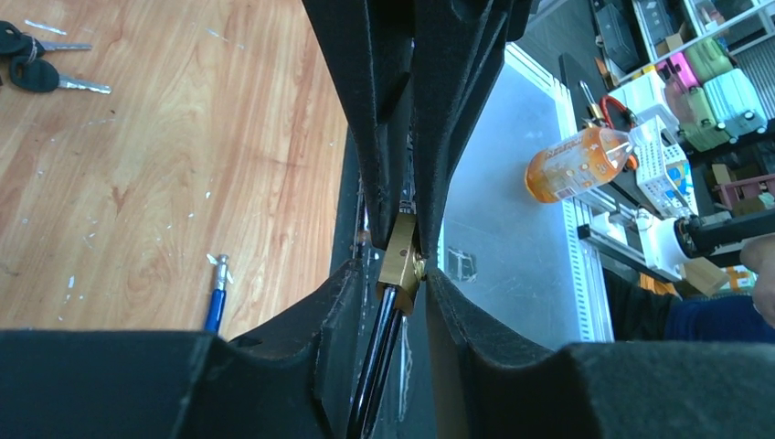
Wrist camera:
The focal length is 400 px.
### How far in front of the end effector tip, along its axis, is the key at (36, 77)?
Around 20.0 cm

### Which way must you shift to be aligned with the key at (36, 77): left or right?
Left

